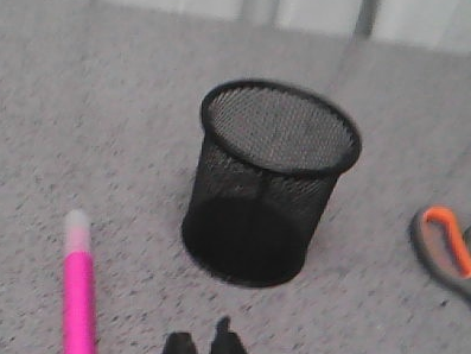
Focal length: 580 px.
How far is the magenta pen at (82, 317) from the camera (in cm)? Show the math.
True size ~ 1.6 cm
Endpoints: (63, 317), (95, 317)
Apparent size = 95 - 63 = 32 px
Distance = focal length * true size / apparent size = 580 * 1.6 / 32 = 29.0 cm
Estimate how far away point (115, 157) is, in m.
0.41
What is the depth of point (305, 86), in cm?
54.0
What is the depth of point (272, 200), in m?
0.30
